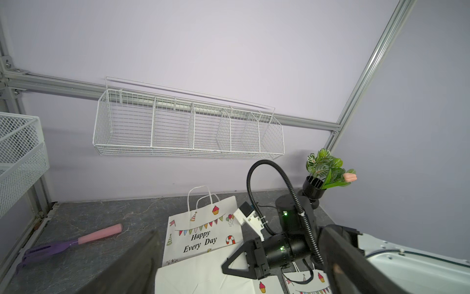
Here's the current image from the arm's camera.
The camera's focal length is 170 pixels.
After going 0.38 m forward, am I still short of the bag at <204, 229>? No
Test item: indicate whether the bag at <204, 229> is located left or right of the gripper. Left
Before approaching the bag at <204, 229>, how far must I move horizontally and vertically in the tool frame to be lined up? 0.089 m to the left, 0.314 m down
